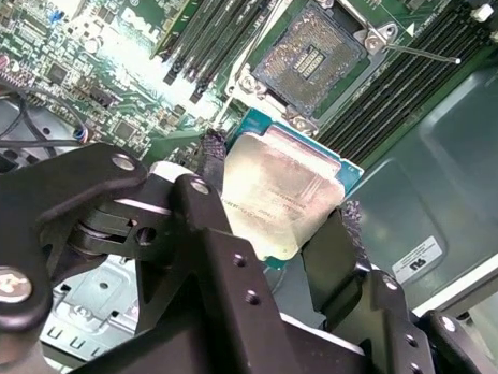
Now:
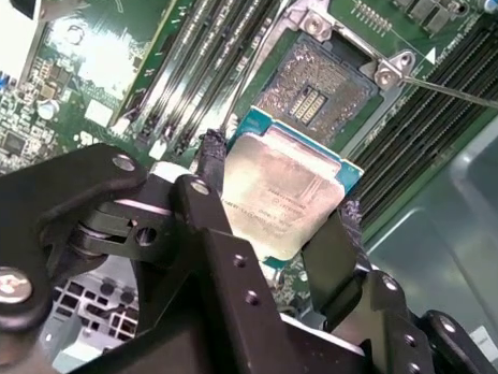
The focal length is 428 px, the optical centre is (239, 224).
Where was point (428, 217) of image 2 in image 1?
[399, 165]
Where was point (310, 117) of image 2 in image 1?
[310, 72]
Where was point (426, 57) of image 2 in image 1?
[407, 30]
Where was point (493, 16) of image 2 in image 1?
[460, 1]
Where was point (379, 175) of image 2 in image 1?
[362, 128]
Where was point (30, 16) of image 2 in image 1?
out of view
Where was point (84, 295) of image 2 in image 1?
hidden
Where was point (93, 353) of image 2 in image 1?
hidden
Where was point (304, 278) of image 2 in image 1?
hidden
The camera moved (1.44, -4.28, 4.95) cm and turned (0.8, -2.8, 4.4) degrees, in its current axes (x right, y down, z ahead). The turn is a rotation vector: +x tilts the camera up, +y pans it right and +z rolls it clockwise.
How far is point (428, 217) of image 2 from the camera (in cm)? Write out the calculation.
Match in image 1: (399, 165)
Lens distortion: small
With the camera's turn undone = (399, 165) rotated by (-0.8, 2.8, -4.4) degrees = (418, 157)
Shift in y = 157 - 217 = -60 px
Pixels from centre = 157 - 224 = -67 px
Depth = (focal length * move down - pixels from centre * move ahead) / shift = (428 * (-4.28) - (-67) * 4.95) / (-60) = (-1831.84 - (-331.65)) / (-60) = -1500.19 / (-60) = 25.0 cm
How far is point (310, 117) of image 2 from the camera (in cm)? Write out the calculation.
Match in image 1: (310, 72)
Lens distortion: small
With the camera's turn undone = (310, 72) rotated by (-0.8, 2.8, -4.4) degrees = (320, 72)
Shift in y = 72 - 117 = -45 px
Pixels from centre = 72 - 224 = -152 px
Depth = (focal length * move down - pixels from centre * move ahead) / shift = (428 * (-4.28) - (-152) * 4.95) / (-45) = (-1831.84 - (-752.4)) / (-45) = -1079.44 / (-45) = 24.0 cm
